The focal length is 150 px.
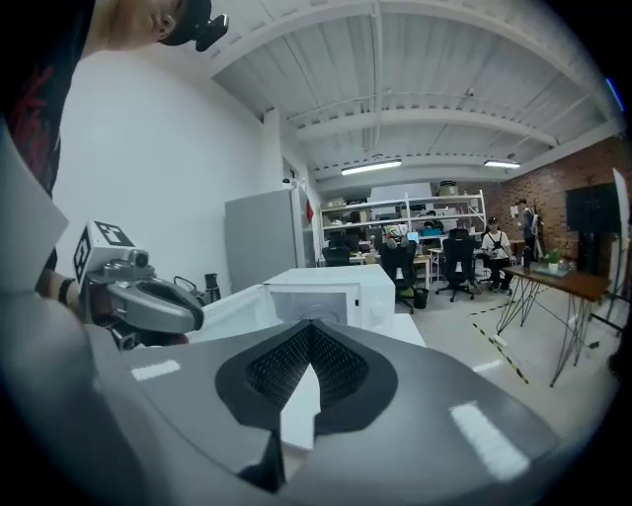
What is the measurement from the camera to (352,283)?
17.78 inches

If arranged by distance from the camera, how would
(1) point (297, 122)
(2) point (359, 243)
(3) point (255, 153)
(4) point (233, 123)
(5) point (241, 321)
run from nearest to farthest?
(5) point (241, 321), (4) point (233, 123), (3) point (255, 153), (1) point (297, 122), (2) point (359, 243)

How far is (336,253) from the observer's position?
93.70 inches

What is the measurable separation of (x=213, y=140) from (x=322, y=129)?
1590 millimetres

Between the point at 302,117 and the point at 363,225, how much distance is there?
254.5 cm

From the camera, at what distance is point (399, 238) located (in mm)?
1759

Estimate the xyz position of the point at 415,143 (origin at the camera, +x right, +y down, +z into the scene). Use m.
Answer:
(2.023, -2.122, 2.343)

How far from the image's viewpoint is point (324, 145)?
249.7cm

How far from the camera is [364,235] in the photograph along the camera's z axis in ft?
11.530

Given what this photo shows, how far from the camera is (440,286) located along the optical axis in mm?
2351

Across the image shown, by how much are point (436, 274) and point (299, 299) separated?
323.7 centimetres

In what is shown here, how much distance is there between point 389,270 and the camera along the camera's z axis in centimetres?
195.1

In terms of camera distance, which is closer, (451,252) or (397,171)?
(451,252)

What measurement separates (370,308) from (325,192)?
390.6 centimetres

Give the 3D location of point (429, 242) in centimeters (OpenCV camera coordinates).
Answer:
(256.5, -11.9, 291.6)

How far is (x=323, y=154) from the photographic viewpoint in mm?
2809

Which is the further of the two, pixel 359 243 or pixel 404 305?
pixel 359 243
